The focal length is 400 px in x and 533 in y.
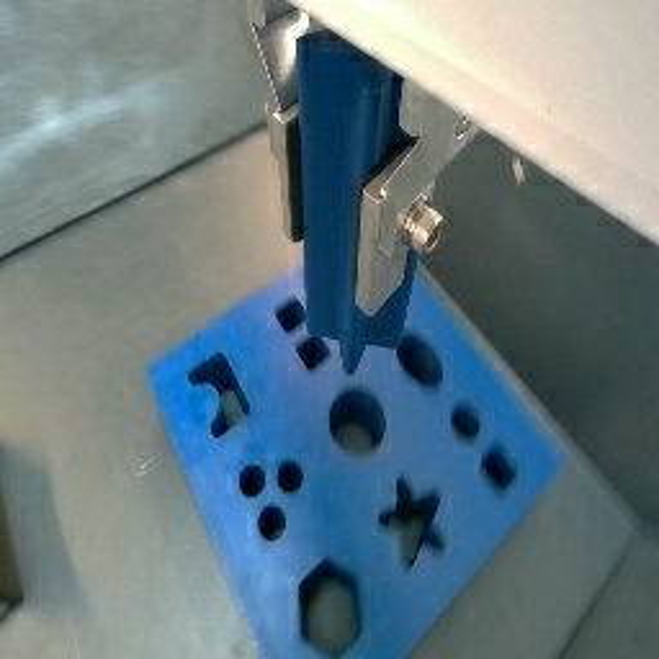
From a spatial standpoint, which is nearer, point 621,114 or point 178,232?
point 621,114

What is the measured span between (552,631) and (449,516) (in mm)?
106

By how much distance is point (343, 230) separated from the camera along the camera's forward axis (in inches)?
5.41

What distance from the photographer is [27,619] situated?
284 millimetres

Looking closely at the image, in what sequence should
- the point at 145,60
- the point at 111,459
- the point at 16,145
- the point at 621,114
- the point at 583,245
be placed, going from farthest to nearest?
1. the point at 145,60
2. the point at 16,145
3. the point at 111,459
4. the point at 583,245
5. the point at 621,114

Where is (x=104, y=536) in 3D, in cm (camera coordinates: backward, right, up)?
(-30.9, -16.9, -12.1)

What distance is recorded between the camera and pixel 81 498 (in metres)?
0.321

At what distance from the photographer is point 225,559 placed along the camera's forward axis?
258 millimetres

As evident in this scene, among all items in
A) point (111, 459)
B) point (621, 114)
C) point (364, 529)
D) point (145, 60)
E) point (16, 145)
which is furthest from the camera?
point (145, 60)

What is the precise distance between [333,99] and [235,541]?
8.75 inches

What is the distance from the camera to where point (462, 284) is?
40.2 centimetres

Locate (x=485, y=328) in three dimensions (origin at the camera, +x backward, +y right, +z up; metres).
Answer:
(-0.391, 0.159, 0.001)

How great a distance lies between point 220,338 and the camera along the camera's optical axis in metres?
0.328

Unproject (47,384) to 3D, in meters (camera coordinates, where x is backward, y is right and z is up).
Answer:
(-0.362, -0.250, -0.038)

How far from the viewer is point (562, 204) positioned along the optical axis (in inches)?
12.01

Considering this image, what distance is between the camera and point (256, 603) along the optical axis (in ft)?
0.811

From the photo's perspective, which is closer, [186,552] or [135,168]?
[186,552]

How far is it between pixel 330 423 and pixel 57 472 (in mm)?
228

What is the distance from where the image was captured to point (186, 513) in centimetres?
31.8

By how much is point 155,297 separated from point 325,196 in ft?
1.058

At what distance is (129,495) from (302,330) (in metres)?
0.172

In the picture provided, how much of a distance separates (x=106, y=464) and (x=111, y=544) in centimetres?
5.1
